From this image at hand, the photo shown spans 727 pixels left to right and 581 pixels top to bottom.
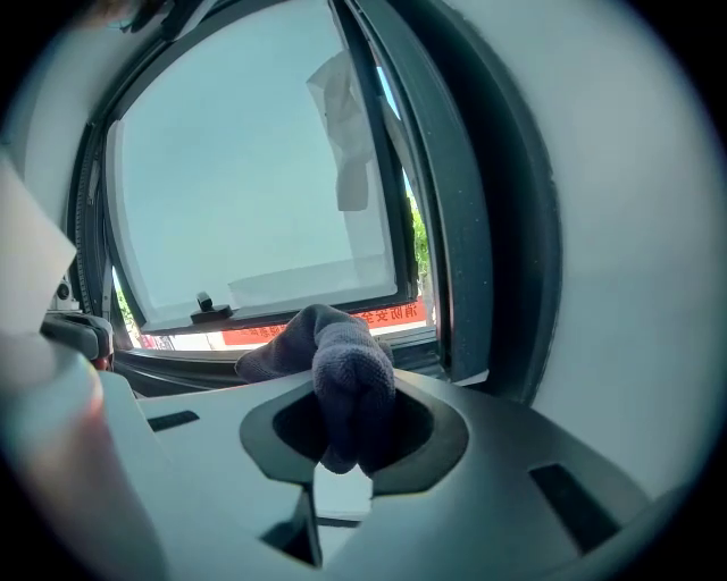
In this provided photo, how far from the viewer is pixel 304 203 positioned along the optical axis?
0.256 metres

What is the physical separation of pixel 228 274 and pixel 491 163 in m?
0.410

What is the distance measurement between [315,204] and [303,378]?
0.834ft

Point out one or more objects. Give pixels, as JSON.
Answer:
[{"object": "cloth", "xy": [340, 381]}]

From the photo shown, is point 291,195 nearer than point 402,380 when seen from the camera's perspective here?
No

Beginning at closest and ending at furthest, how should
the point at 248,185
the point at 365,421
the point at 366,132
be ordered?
the point at 365,421
the point at 366,132
the point at 248,185

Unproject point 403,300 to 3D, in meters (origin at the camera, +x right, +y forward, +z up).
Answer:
(0.067, 0.260, -0.023)

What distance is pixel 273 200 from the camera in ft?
0.830

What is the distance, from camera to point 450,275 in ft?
0.284

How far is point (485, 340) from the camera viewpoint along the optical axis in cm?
9.4

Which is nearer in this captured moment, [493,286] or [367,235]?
[493,286]

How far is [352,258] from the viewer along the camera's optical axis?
28.7 centimetres

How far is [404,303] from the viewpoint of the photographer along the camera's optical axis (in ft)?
0.867

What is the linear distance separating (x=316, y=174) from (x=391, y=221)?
144 mm

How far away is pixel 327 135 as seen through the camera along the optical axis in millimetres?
205

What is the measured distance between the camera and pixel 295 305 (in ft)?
0.958

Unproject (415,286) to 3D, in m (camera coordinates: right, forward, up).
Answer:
(0.085, 0.260, -0.002)

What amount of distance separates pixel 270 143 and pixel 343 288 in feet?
0.936
